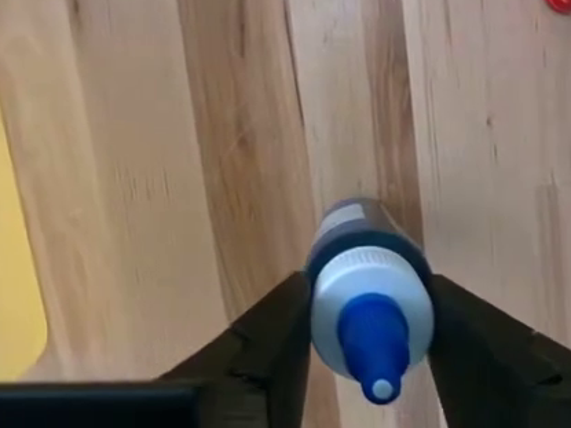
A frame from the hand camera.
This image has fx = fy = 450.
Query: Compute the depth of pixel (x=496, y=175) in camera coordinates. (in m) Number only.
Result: 0.173
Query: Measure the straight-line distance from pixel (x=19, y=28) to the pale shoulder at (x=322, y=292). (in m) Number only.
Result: 0.173
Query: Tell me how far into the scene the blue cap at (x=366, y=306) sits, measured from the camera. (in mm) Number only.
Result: 85
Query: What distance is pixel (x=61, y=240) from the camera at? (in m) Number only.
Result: 0.197
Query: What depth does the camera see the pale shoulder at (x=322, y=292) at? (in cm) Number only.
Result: 9.0
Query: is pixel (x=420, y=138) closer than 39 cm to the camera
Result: Yes.
